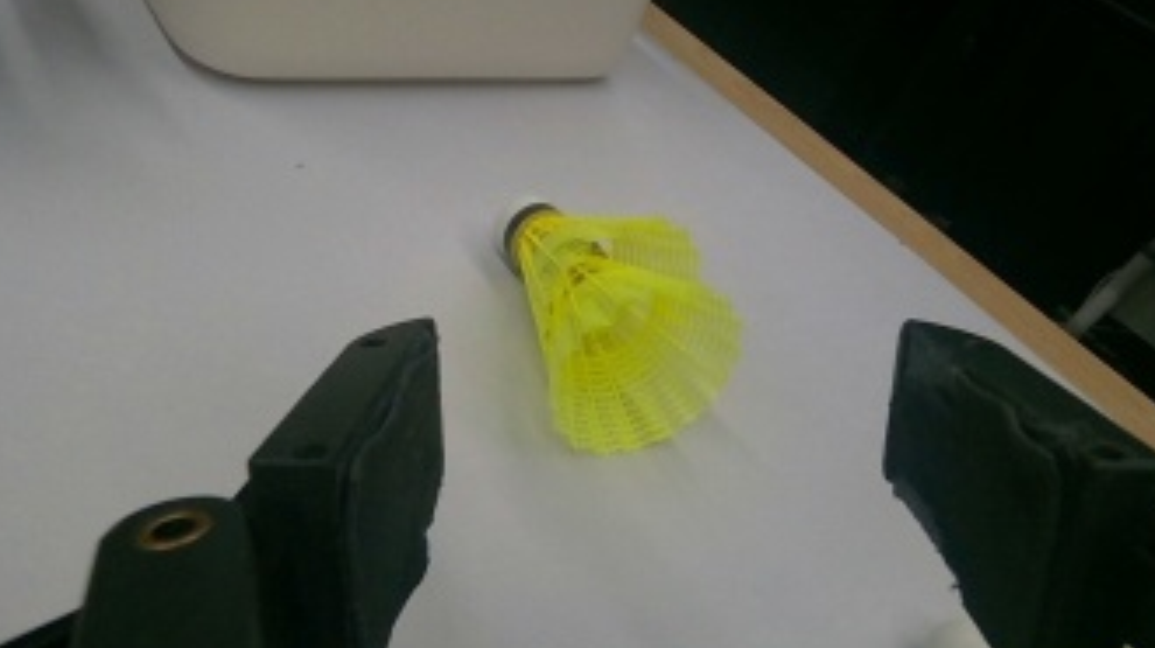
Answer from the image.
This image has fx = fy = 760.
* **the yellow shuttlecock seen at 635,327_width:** 2.3 in
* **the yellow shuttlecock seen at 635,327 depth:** 10.4 in
